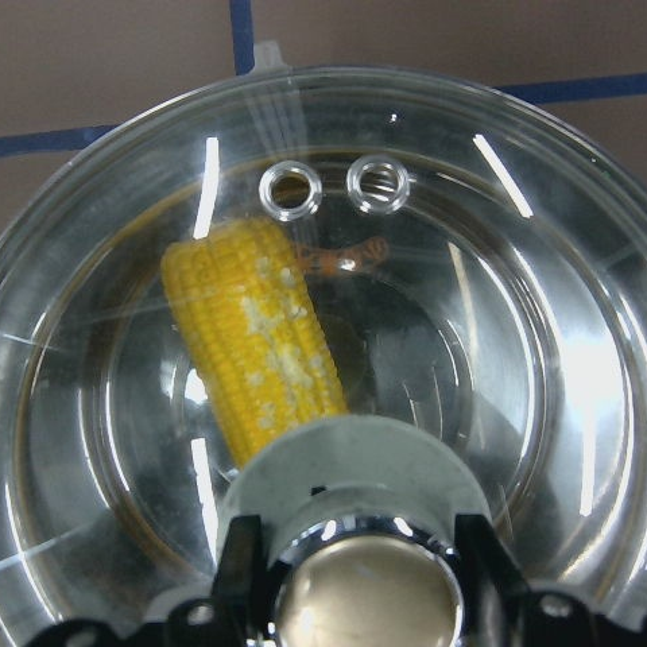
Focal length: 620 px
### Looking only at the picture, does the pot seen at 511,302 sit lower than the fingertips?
no

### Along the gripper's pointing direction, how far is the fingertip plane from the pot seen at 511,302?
approx. 3.5 inches

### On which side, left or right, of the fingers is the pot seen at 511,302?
right

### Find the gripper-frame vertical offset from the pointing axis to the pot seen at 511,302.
2.3 inches up

